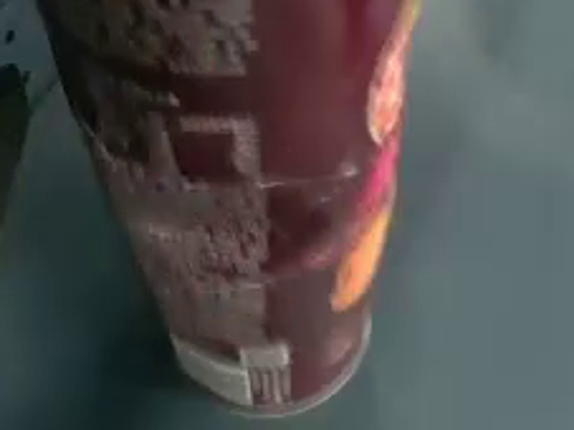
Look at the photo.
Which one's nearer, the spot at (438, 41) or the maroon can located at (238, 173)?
maroon can located at (238, 173)

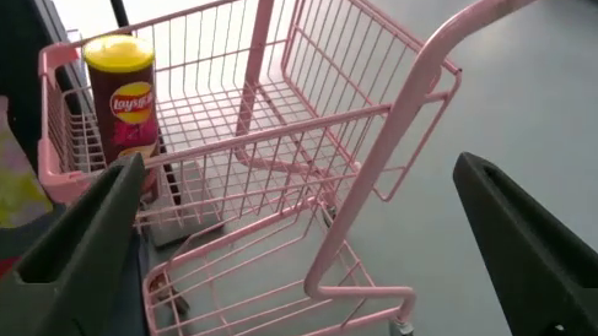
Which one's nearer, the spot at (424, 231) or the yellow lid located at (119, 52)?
yellow lid located at (119, 52)

